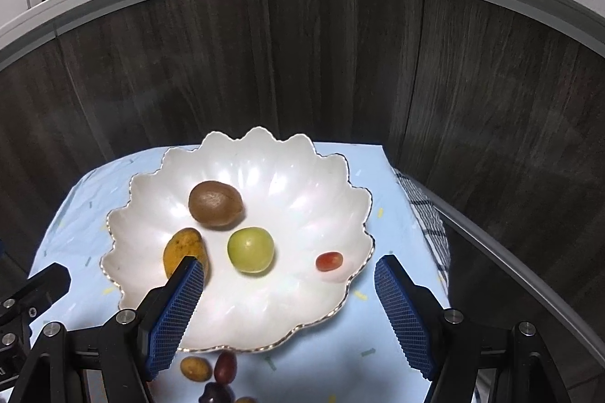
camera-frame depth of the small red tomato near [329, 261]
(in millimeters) 264 millimeters
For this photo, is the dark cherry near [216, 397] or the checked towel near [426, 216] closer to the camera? the dark cherry
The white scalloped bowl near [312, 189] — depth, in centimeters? 34.0 centimeters
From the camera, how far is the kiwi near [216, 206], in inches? 12.0 inches
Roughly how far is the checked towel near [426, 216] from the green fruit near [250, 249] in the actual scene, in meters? 0.224 meters
